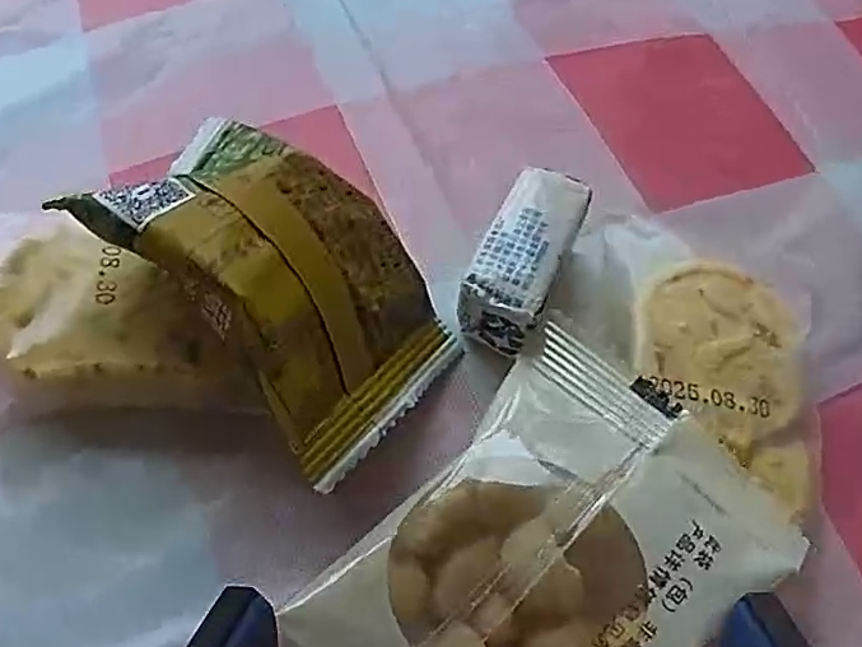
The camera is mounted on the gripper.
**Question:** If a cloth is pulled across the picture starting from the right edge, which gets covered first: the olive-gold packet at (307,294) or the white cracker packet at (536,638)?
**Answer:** the white cracker packet

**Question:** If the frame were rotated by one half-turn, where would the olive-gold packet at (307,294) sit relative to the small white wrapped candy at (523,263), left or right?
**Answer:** right

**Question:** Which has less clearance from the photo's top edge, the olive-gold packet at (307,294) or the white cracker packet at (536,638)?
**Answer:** the olive-gold packet

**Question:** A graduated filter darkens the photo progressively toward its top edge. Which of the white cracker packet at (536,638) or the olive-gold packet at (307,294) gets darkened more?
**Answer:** the olive-gold packet

